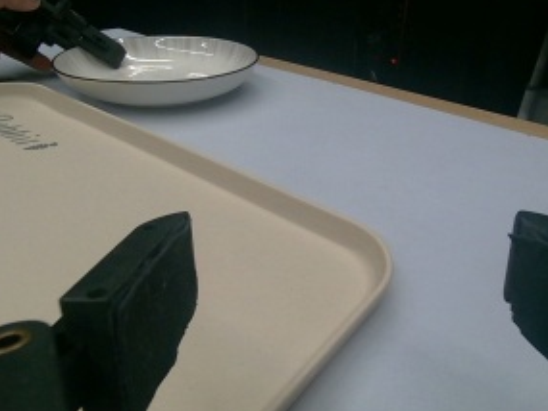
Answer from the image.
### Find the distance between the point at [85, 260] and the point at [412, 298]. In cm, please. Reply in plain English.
The vector from the point at [85, 260] to the point at [412, 298] has a length of 15.0 cm.

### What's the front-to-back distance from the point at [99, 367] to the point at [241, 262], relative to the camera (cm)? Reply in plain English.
Measured from the camera, the point at [241, 262] sits behind the point at [99, 367] by 13.4 cm.

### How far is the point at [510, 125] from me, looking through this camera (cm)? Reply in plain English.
From the viewpoint of this photo, the point at [510, 125] is 39.9 cm away.

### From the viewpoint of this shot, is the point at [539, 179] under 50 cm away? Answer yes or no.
yes

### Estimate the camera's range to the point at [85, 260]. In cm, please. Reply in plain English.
The z-distance from the camera to the point at [85, 260] is 20.0 cm.

